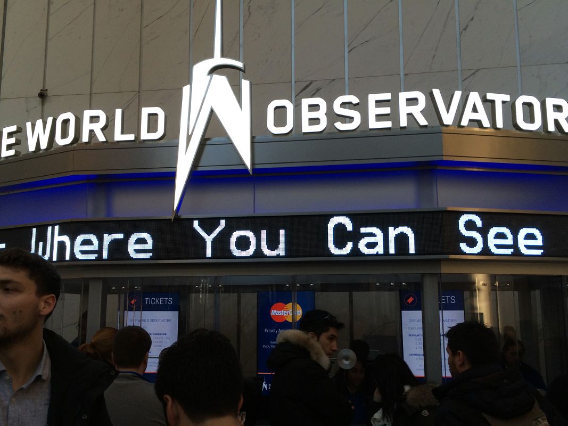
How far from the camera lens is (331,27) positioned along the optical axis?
10660mm

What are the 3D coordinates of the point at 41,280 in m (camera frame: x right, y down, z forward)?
(-0.86, 0.24, 2.18)

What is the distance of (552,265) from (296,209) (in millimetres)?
2908

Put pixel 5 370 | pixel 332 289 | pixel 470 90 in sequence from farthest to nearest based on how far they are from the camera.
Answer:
1. pixel 470 90
2. pixel 332 289
3. pixel 5 370

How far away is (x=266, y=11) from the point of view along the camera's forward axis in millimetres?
10864

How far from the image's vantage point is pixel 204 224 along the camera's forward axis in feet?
22.6

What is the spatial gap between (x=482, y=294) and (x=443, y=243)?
0.85m

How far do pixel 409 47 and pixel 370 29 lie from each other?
2.41 feet

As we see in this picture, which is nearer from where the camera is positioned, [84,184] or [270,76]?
[84,184]

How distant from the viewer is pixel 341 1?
10764 millimetres

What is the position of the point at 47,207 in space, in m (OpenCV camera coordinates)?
(-2.99, -0.06, 7.79)

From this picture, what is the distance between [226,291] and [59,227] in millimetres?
2081

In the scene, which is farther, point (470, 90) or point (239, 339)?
point (470, 90)

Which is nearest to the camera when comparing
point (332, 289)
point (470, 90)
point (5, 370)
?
point (5, 370)

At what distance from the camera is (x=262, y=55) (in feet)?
35.4

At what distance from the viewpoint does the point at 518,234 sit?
6.69 m

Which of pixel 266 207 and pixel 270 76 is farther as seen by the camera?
pixel 270 76

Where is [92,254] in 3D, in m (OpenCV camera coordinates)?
(-2.16, 0.47, 7.00)

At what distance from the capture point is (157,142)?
7.28 meters

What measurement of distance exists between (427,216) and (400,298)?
998 millimetres

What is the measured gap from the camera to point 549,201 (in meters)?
7.23

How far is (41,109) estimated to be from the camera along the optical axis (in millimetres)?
11317

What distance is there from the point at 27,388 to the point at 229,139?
524cm
